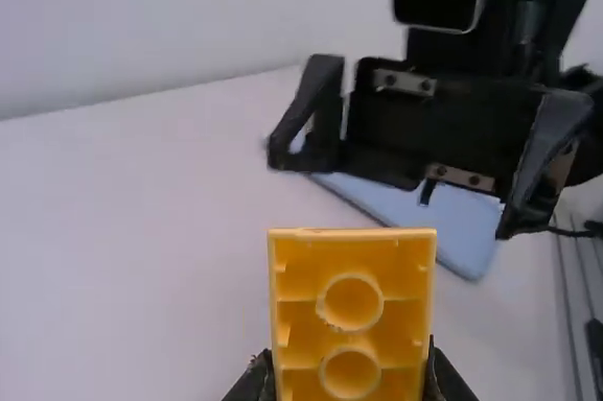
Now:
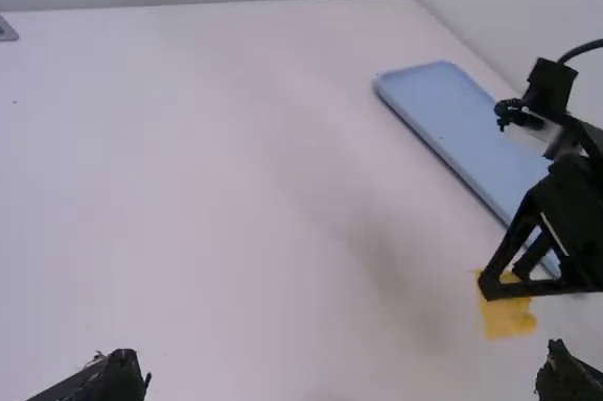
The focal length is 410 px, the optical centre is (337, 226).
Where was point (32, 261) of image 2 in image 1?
out of view
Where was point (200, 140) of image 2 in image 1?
[100, 206]
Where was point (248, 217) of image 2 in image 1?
[147, 260]
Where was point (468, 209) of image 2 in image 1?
[364, 225]
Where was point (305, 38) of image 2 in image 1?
[200, 112]
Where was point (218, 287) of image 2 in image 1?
[120, 318]
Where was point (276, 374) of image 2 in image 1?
[178, 379]
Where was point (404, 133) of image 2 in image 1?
[299, 173]
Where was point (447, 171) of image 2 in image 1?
[342, 198]
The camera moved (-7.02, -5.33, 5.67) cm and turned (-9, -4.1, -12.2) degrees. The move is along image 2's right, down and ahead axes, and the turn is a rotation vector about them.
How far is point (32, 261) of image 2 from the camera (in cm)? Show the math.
In image 1: out of view, so can't triangulate
Estimated depth ≈ 22.3 cm
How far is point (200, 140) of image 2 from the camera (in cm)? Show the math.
In image 1: (100, 206)
Lens distortion: small
Corrected for the turn = (100, 206) rotated by (9, 4.1, 12.2) degrees = (147, 96)
Parallax in x = 147 - 200 = -53 px
Pixels from centre = 147 - 337 = -190 px
Depth = (focal length * move right - pixels from centre * move ahead) / parallax = (410 * (-7.02) - (-190) * 5.67) / (-53) = (-2878.2 - (-1077.3)) / (-53) = -1800.9 / (-53) = 34.0 cm
